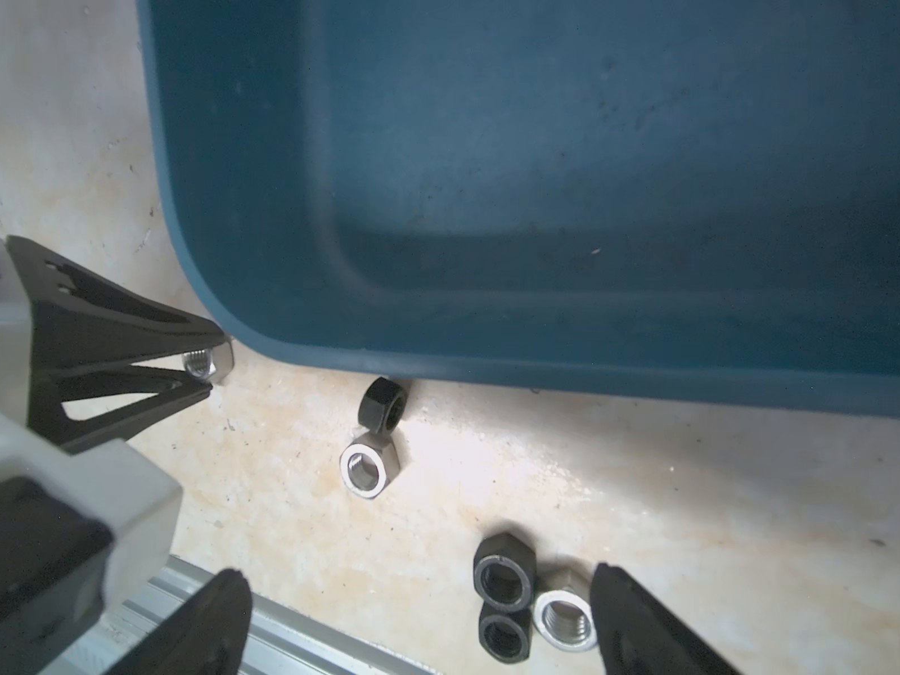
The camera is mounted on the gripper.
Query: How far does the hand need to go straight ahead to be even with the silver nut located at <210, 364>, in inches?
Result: 4.5 inches.
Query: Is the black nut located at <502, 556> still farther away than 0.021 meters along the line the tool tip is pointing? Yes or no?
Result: Yes.
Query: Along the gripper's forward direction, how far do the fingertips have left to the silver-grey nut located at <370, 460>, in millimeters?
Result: 75 millimeters more.
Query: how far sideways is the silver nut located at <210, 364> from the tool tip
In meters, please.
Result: 0.114 meters left, more or less.
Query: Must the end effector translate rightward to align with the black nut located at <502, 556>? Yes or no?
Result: Yes.
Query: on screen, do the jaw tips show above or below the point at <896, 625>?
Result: In the shot, the jaw tips are above the point at <896, 625>.
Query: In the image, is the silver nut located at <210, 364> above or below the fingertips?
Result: The silver nut located at <210, 364> appears above the fingertips in the image.
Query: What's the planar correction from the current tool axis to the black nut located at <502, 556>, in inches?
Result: Go 1.2 inches right and 1.7 inches down.
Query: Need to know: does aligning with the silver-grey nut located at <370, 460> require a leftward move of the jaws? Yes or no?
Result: Yes.
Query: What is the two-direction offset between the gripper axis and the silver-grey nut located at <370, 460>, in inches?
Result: You'd move 1.0 inches left and 1.2 inches down.
